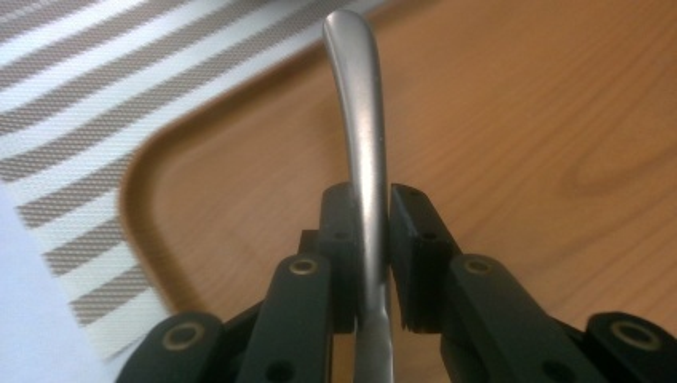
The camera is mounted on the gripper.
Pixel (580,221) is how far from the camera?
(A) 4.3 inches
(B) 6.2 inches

B

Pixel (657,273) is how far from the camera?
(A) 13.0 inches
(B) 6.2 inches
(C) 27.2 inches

B

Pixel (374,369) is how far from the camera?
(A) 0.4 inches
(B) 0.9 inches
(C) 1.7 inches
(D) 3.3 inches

D

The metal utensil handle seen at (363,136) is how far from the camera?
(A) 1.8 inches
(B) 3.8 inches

B

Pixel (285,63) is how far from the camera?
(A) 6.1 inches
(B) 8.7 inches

A

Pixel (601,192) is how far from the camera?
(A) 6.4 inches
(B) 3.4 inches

A

